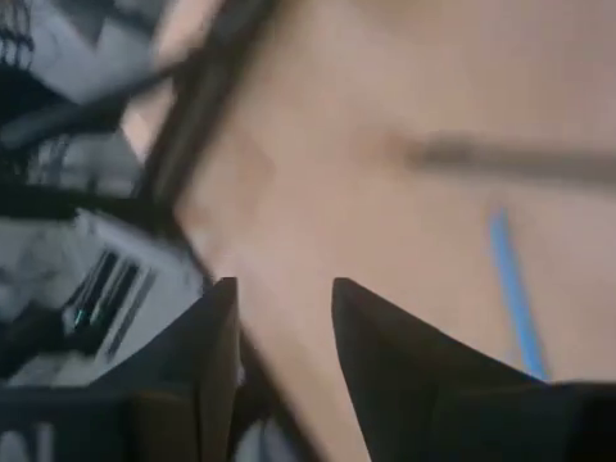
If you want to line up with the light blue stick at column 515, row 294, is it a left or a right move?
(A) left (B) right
(B) right

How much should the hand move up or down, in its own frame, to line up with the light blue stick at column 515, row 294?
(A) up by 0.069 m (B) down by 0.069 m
(B) down by 0.069 m

